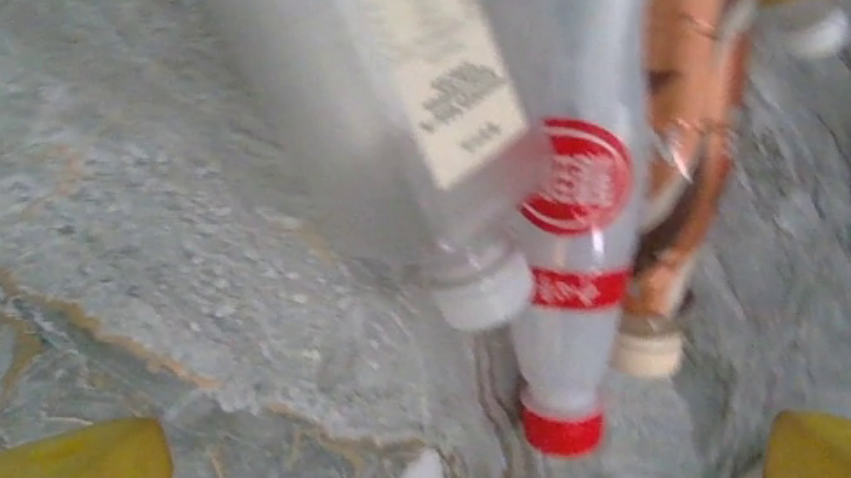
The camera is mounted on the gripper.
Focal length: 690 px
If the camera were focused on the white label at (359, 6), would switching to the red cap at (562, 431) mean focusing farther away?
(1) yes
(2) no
1
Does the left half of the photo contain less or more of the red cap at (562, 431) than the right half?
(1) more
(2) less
2
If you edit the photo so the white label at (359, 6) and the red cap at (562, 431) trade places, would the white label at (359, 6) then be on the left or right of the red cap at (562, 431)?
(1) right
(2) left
1
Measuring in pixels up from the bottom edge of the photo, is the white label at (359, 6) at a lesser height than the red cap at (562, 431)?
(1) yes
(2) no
2
